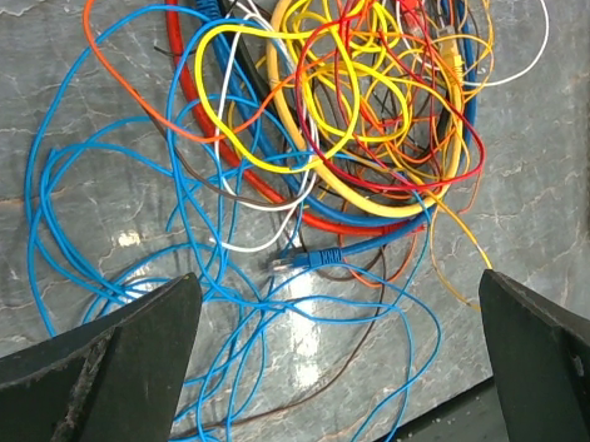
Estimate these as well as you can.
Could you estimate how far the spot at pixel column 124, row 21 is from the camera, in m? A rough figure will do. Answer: 0.23 meters
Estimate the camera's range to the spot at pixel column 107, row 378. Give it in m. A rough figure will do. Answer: 0.09 meters
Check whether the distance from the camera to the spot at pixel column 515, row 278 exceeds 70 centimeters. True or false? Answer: False
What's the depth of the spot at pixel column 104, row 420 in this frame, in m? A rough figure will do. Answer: 0.09 meters
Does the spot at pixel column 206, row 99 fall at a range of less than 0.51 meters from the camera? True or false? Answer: True
